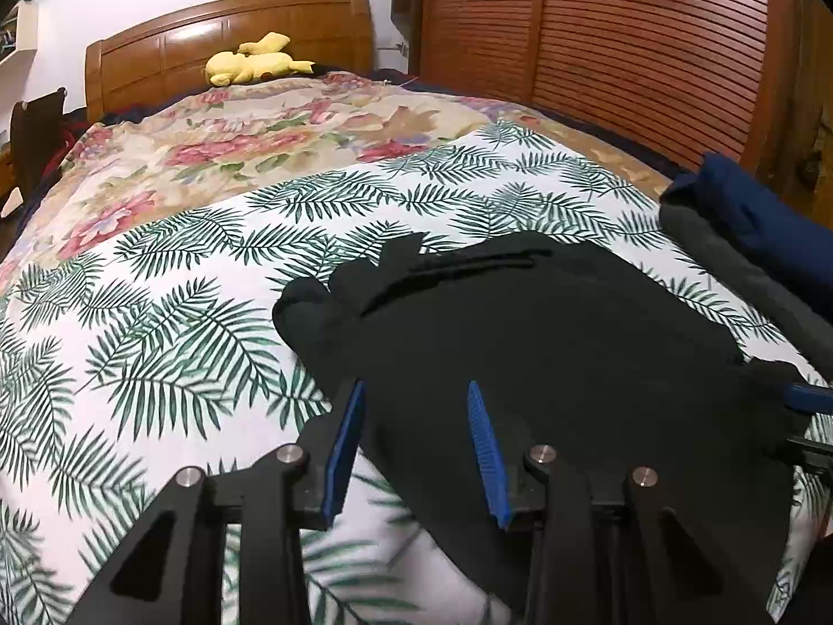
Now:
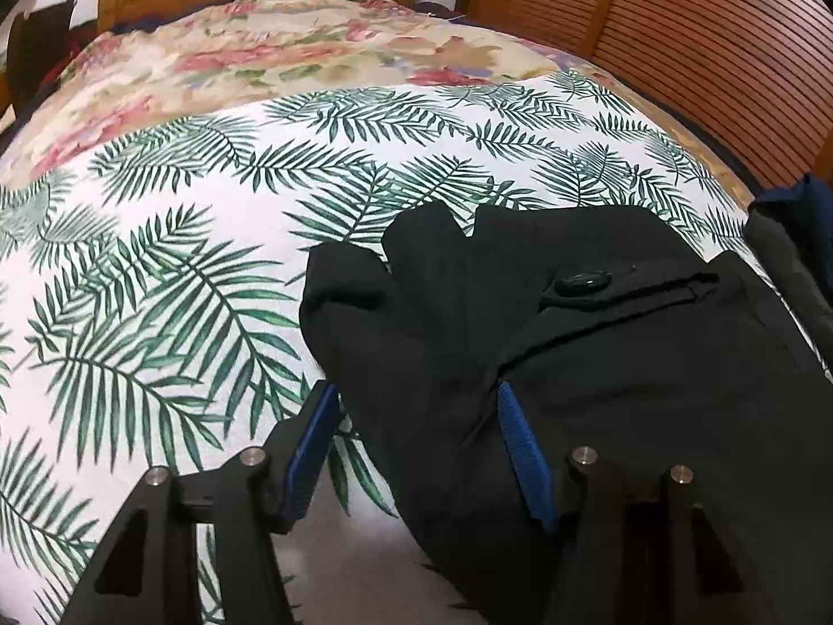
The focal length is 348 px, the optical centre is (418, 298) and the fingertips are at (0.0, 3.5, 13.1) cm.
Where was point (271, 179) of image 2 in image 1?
[256, 255]
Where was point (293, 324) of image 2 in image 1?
[275, 343]
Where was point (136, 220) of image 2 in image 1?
[163, 290]
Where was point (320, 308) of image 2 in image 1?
[282, 312]
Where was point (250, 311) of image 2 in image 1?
[248, 338]
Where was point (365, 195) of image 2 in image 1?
[320, 259]
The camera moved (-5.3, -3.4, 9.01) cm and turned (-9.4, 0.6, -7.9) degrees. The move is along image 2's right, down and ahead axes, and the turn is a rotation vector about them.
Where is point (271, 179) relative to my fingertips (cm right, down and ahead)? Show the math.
Match in image 1: (256, 255)
Lens distortion: too large to triangulate
Depth: about 22.4 cm
Right of the camera: about -10.5 cm
Down from the camera: about -8.6 cm
Offset = (right, down, depth) - fingertips = (-10.5, -8.6, 22.4) - (0.0, 3.5, 13.1) = (-10.5, -12.1, 9.3) cm
Would closing now pinch that exact spot? no
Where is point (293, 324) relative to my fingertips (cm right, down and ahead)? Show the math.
Match in image 1: (275, 343)
Lens distortion: small
With the camera's turn undone = (275, 343) rotated by (9.4, -0.6, 7.9) degrees = (270, 266)
Shift in y = 266 - 324 = -58 px
Pixels from centre = 266 - 298 = -32 px
Depth = (focal length * move down - pixels from centre * move ahead) / shift = (348 * (-3.4) - (-32) * 9.01) / (-58) = (-1183.2 - (-288.32)) / (-58) = -894.88 / (-58) = 15.4 cm
Right of the camera: about -5.8 cm
Down from the camera: about 1.2 cm
Offset = (right, down, depth) - fingertips = (-5.8, 1.2, 15.4) - (0.0, 3.5, 13.1) = (-5.8, -2.3, 2.3) cm
Would closing now pinch that exact spot? no
